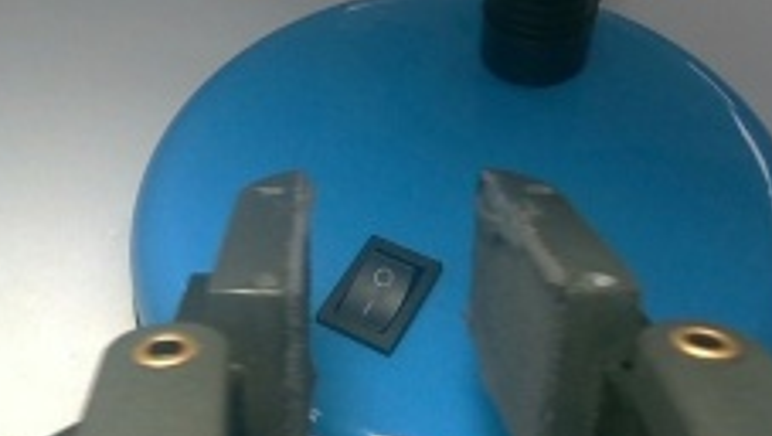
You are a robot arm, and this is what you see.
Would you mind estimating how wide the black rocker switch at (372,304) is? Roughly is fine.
It measures about 14 mm.
